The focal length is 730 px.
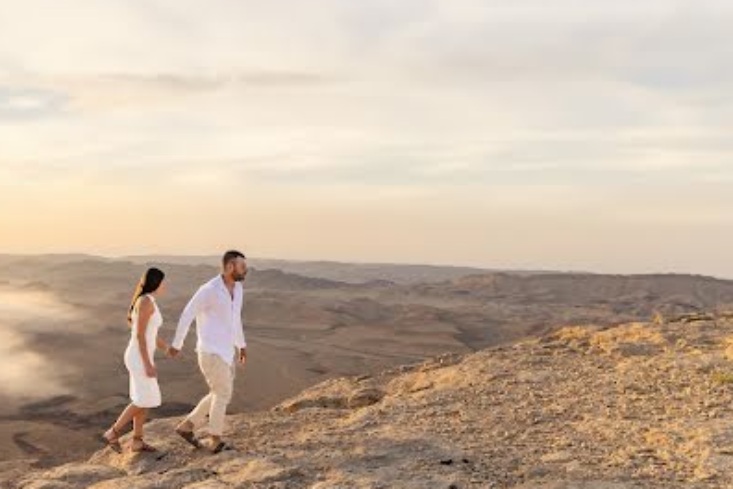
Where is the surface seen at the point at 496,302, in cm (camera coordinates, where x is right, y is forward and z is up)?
(1145, 6996, -579)

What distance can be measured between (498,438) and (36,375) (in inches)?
726

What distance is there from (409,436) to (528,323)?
4364cm

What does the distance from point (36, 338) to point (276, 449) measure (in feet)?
85.4

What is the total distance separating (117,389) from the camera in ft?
67.2

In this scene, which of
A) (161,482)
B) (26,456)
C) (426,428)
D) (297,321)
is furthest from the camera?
(297,321)

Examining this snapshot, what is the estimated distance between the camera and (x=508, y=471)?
20.6ft

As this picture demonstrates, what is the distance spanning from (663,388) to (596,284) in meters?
79.2

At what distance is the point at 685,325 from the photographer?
38.8 ft

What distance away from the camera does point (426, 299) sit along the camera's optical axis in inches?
2815

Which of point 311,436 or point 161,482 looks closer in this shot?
point 161,482

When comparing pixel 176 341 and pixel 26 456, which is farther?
pixel 26 456

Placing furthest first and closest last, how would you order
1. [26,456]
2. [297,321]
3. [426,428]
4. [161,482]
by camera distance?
[297,321]
[26,456]
[426,428]
[161,482]

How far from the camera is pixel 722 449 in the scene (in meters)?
6.29

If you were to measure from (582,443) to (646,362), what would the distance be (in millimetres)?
2733

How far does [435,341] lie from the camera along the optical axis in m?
40.7

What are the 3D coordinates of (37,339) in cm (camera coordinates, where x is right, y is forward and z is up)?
(-1384, 2884, -403)

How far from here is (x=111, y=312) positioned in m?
42.5

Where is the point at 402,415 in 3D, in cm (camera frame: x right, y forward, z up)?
(36, 806, -192)

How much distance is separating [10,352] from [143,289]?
21956mm

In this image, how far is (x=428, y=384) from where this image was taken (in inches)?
377

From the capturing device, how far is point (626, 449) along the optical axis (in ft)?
21.5

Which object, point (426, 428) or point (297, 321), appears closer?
point (426, 428)
